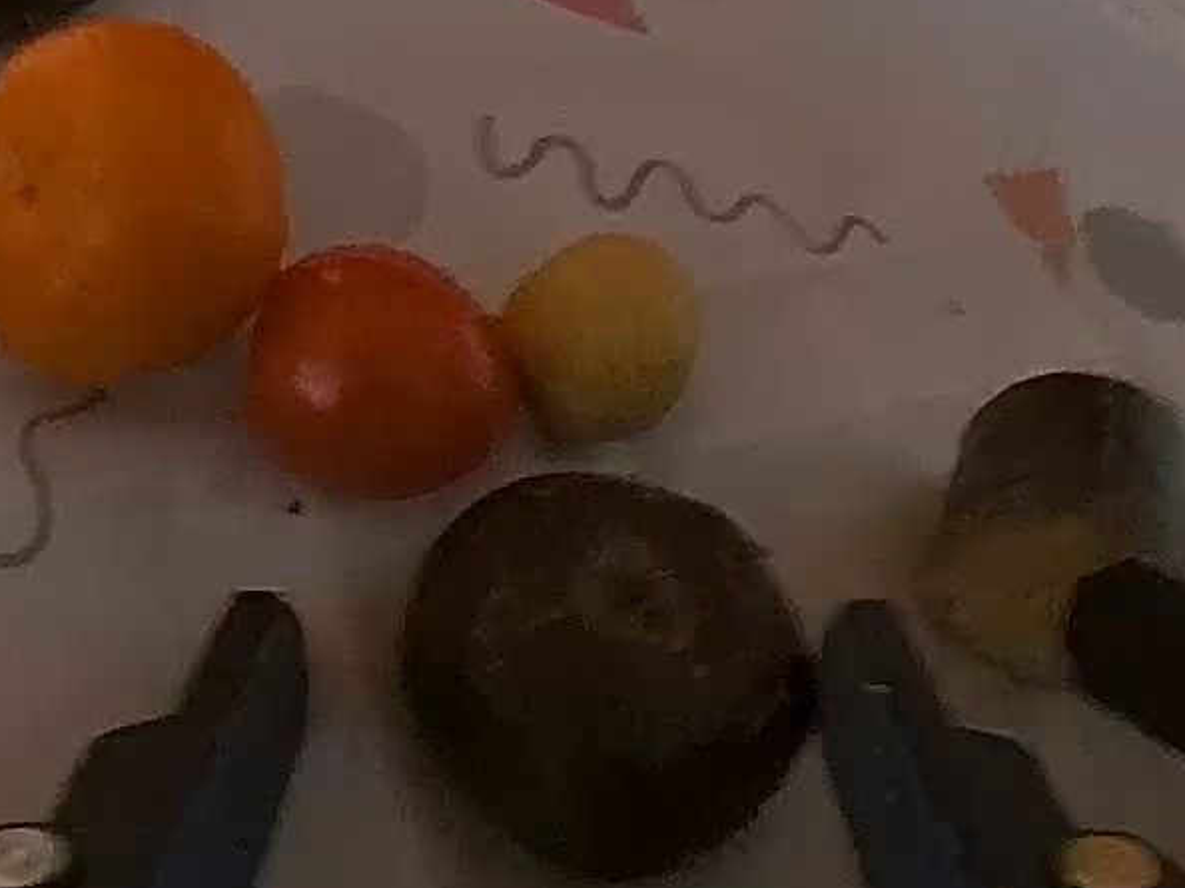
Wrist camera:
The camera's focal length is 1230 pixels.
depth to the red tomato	13.0 centimetres
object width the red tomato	2.9 centimetres
